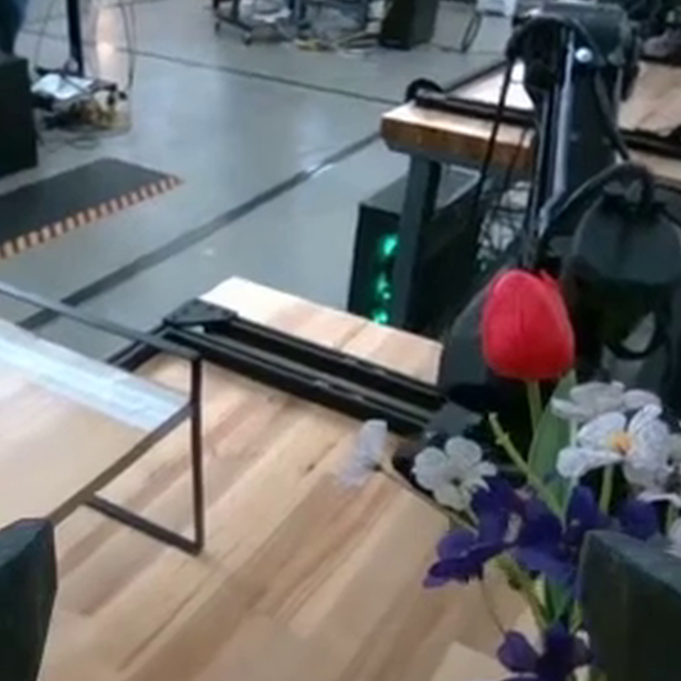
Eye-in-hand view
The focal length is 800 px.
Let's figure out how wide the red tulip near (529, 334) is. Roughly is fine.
~35 millimetres
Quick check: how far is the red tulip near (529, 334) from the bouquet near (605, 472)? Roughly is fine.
~81 millimetres
